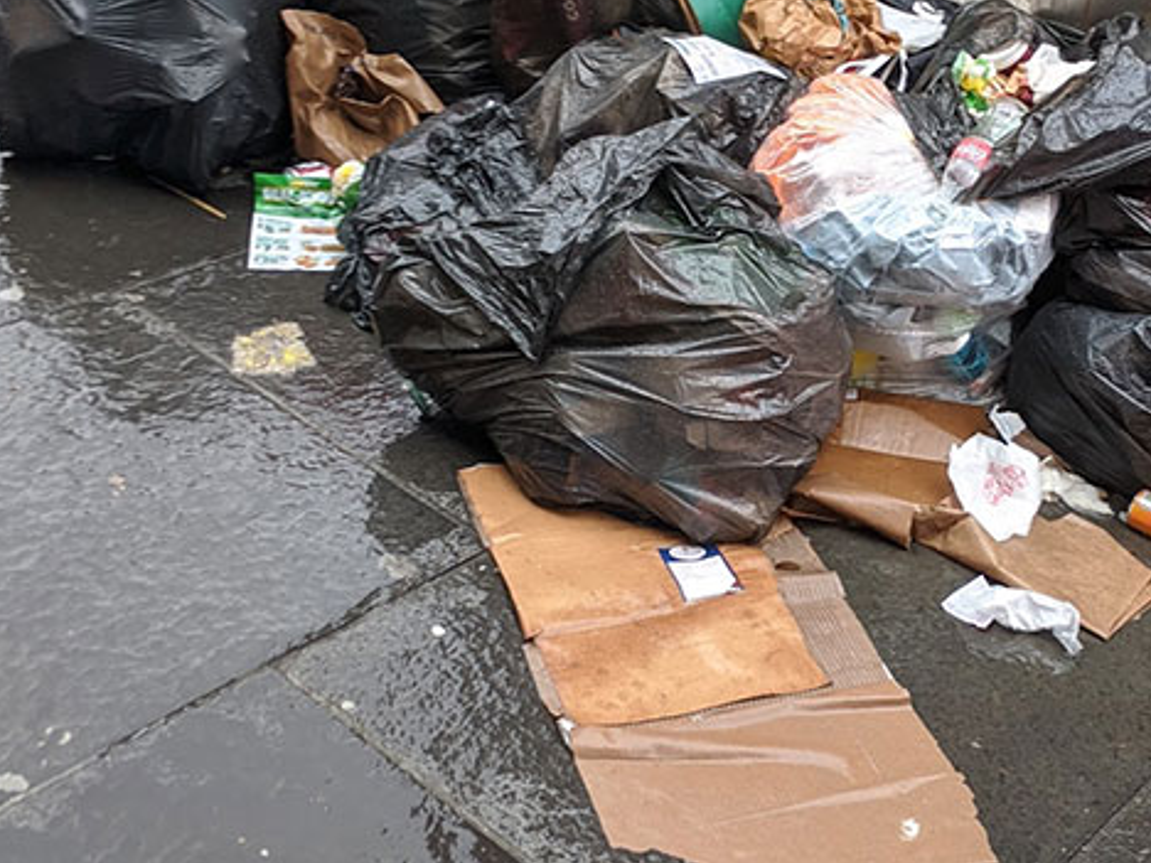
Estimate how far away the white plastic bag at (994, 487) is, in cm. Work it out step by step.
Opposite edges: (994, 437), (995, 541)
Real size ≈ 20.3 cm
Size in the image = sqrt((995 - 994)^2 + (541 - 437)^2) = 104 px
Focal length ≈ 1600 px
Distance from the camera = focal length * real size / size in the image = 1600 * 20.3 / 104 = 312.3 cm
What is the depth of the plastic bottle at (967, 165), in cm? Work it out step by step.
Opposite edges: (983, 138), (950, 191)
Real size ≈ 12.7 cm
Size in the image = sqrt((983 - 950)^2 + (191 - 138)^2) = 62 px
Distance from the camera = focal length * real size / size in the image = 1600 * 12.7 / 62 = 327.7 cm
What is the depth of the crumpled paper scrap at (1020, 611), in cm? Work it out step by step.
Opposite edges: (942, 602), (1081, 641)
Real size ≈ 25.8 cm
Size in the image = sqrt((1081 - 942)^2 + (641 - 602)^2) = 144 px
Distance from the camera = focal length * real size / size in the image = 1600 * 25.8 / 144 = 286.7 cm
